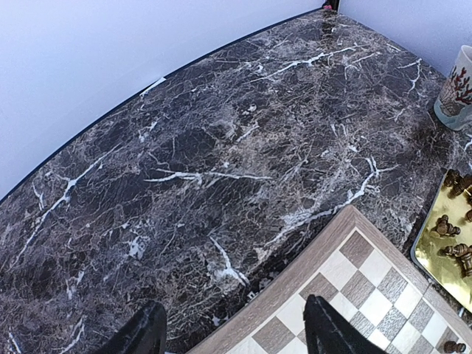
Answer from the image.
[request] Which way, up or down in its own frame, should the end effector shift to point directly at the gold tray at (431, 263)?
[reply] Move the gripper down.
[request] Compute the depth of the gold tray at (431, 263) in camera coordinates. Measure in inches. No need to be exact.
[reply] I'd estimate 9 inches.
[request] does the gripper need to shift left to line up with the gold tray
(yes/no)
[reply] no
